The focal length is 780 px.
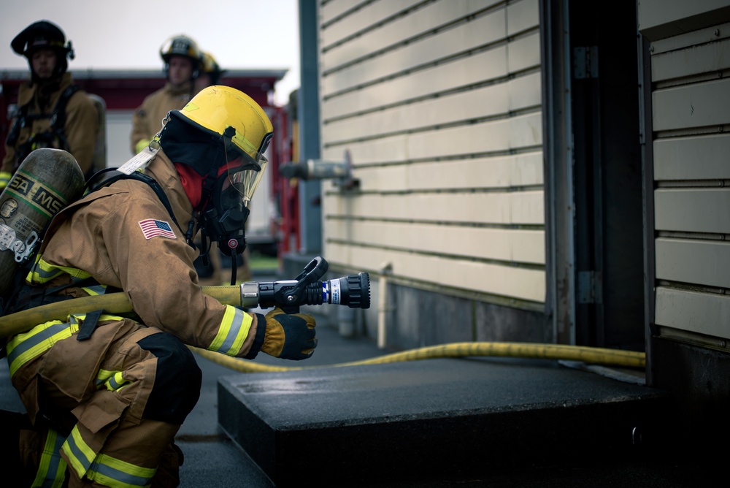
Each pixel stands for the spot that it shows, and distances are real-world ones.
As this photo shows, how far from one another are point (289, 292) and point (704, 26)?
89.0 inches

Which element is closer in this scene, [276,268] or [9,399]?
[9,399]

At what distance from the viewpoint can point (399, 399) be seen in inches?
150

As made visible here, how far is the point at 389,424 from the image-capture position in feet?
11.4

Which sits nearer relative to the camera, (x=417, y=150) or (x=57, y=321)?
(x=57, y=321)

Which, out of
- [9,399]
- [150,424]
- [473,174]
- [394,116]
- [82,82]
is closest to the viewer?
[150,424]

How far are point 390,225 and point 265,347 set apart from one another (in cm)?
453

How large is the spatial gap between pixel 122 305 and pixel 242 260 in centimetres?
517

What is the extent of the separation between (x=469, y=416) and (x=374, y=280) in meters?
4.25

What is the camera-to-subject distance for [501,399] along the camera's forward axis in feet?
12.2

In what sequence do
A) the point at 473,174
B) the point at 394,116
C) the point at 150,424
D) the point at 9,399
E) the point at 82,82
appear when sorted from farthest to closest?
the point at 82,82 → the point at 394,116 → the point at 473,174 → the point at 9,399 → the point at 150,424

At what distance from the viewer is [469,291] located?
602 cm

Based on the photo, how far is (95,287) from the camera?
119 inches

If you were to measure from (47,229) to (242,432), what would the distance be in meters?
1.49

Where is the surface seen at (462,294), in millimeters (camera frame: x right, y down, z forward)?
(756, 388, 6078)

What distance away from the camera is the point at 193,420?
4.79 meters

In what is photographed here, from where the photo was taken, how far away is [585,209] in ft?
15.7

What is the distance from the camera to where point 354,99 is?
8.20m

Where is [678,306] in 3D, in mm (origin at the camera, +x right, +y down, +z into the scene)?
(1511, 301, 3777)

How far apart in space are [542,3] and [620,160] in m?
1.09

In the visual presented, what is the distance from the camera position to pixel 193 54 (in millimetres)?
7203

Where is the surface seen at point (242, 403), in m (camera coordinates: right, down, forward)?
(-0.61, 0.80, 3.93)

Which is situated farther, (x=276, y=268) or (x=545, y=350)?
(x=276, y=268)
